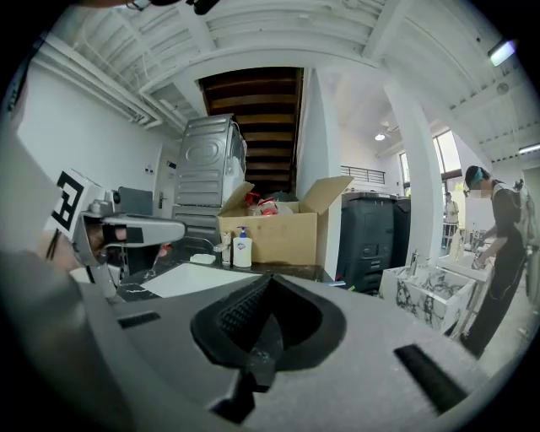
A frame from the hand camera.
- The spot at (192, 233) — depth in mm?
- 950 millimeters.
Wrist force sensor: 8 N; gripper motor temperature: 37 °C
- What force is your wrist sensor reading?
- 8 N
- Length of the straight line joining the spot at (192, 233) and the spot at (262, 173) in mm?
- 1884 millimeters.
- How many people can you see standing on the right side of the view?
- One
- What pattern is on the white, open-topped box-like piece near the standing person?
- Dark, marble-like veins
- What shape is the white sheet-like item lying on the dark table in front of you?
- Flat and four-sided
- Which of the spot at (178, 161) and the spot at pixel (190, 279) is at the greater distance from the camera?
- The spot at (178, 161).
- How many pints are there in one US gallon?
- There are eight pints in one US gallon.
